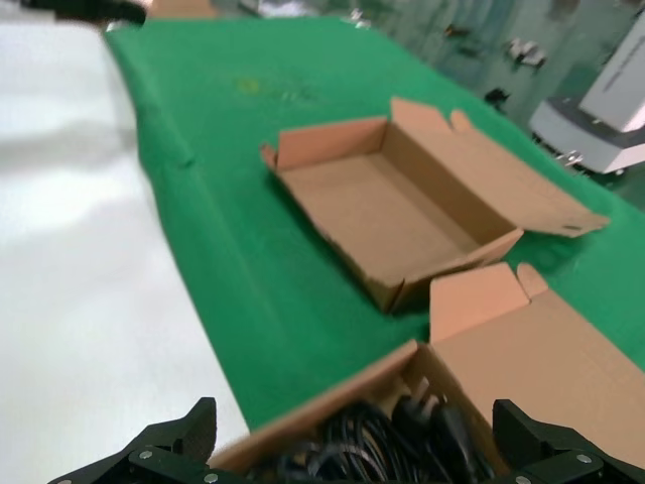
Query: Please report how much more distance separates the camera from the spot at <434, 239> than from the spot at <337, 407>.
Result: Depth difference is 19.1 cm.
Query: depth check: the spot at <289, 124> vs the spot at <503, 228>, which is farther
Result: The farther one is the spot at <289, 124>.
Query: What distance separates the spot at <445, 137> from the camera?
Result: 62.8 cm or so.
